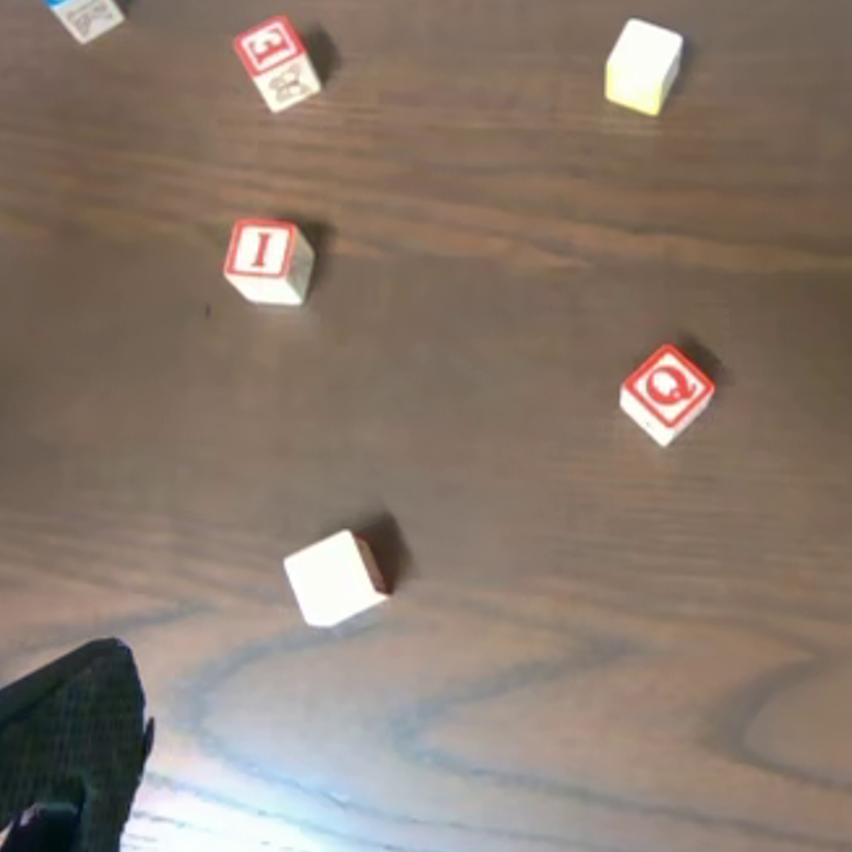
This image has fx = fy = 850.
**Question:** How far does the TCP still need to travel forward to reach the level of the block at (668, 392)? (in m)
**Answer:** 0.268 metres

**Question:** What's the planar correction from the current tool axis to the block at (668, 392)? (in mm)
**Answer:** Right 54 millimetres, then down 84 millimetres

